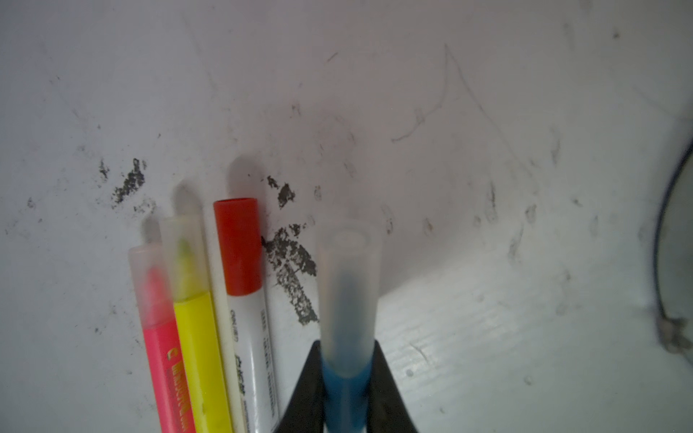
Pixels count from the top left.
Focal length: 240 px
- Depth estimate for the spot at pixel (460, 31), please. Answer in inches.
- roughly 4 in
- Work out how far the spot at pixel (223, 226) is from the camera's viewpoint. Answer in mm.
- roughly 101 mm
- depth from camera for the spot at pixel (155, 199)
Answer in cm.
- roughly 12 cm
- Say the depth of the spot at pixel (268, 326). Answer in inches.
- roughly 5 in
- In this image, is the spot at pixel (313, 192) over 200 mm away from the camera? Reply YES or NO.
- NO
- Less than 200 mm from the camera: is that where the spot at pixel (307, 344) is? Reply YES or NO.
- YES
